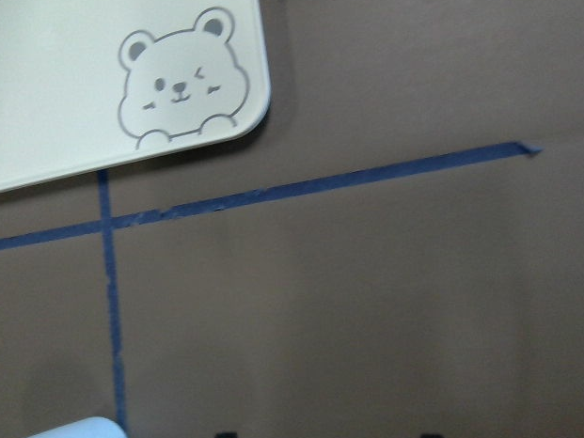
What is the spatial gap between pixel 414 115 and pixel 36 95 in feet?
1.053

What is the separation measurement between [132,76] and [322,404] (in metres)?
0.295

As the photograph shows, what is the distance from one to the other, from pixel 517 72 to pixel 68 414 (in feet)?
1.386

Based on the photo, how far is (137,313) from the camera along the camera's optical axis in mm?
343

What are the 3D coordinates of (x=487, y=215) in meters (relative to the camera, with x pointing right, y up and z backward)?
(0.129, 0.002, -0.287)

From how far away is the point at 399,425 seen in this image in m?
0.290

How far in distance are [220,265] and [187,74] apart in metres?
0.153

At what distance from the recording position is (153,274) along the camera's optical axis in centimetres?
34.1

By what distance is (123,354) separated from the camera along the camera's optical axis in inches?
13.50

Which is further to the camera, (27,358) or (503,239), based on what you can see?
(27,358)

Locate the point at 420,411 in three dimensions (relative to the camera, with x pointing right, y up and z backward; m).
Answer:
(0.085, -0.127, -0.288)

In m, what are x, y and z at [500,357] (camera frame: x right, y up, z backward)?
(0.134, -0.089, -0.279)

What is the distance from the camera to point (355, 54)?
12.39 inches

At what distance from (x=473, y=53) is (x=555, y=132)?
7.5cm

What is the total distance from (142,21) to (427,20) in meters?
0.226

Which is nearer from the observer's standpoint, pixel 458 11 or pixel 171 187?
pixel 458 11

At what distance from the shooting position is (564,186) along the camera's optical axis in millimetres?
277

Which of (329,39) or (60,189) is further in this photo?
(60,189)

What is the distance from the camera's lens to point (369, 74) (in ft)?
1.022

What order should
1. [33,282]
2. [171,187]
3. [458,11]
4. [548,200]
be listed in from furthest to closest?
[33,282], [171,187], [458,11], [548,200]

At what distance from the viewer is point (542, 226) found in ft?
0.913

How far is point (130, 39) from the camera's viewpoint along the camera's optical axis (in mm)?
360

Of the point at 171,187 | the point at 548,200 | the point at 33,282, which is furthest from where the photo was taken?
the point at 33,282
